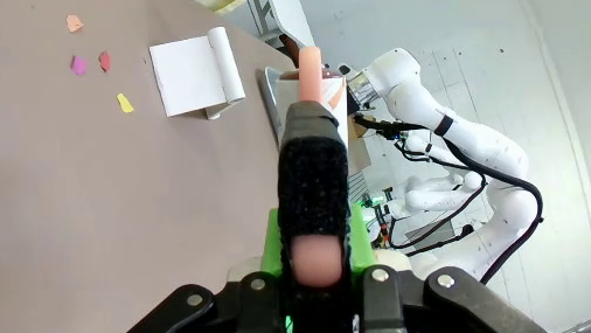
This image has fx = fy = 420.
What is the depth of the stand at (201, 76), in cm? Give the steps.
True size ≈ 11.3 cm
Opposite edges: (158, 89), (236, 66)
Size in the image = √((236 − 158)² + (89 − 66)²) = 81 px
Depth = focal length × true size / size in the image = 420 × 11.3 / 81 = 58.6 cm
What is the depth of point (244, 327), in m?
0.089
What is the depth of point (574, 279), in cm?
326.4
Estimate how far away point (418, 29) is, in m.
3.975
